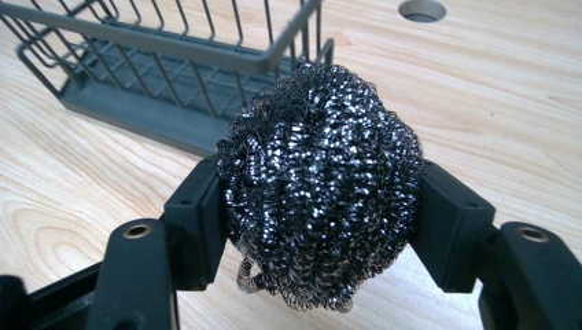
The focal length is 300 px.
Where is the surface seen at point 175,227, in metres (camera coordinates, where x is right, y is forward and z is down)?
(-0.027, 0.071, 0.015)

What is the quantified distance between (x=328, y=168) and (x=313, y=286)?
0.03 metres

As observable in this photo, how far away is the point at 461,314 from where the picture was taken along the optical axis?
0.523 feet

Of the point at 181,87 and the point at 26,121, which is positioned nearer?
the point at 181,87

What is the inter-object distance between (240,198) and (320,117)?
0.03 metres

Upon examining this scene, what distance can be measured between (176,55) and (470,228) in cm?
14.5

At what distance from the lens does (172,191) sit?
217 millimetres

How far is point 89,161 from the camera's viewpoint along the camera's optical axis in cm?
24.2

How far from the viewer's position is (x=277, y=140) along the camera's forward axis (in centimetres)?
7.4

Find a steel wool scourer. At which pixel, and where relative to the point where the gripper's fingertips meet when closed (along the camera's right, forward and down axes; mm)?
[319,182], offset (-2, -42, -2)

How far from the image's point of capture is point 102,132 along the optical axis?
25.8cm

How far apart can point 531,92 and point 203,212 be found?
287mm

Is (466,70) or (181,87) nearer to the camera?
(181,87)

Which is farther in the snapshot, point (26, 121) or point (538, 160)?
point (26, 121)

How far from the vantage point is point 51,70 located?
319 millimetres

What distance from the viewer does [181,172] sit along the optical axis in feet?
0.74

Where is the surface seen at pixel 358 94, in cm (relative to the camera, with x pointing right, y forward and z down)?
(1.8, 7.8, -1.9)

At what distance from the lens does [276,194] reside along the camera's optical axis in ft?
0.23
